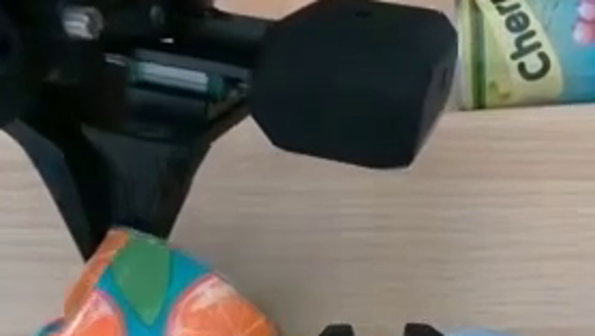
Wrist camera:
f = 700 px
Q: Looking at this photo, what's the depth of the spot at (257, 58), in inches? No need to be exact. Just the number.
A: 6
Q: How far apart, point to point, are the spot at (178, 133) and the spot at (471, 118), in inches? No need to be exact. Just the number.
A: 5
Q: How far is the spot at (161, 56) from where the picture was taken, in inches? No need to be exact. Just the number.
A: 7
Q: In terms of distance to the camera, which is greater: the spot at (465, 99) or the spot at (178, 133)?
A: spot at (465, 99)
Q: Depth-wise, how much farther is the spot at (548, 18) than the spot at (225, 118), in inches? No need to be exact. Just the number.
A: 3
Q: Tell me the distance between the camera and the spot at (471, 118). In inches, please. No need to be exact. Just the number.
A: 11
Q: Compute the norm of the vector from the spot at (257, 58) to the spot at (548, 18). In inches, please. No need to be exact. Just the number.
A: 6
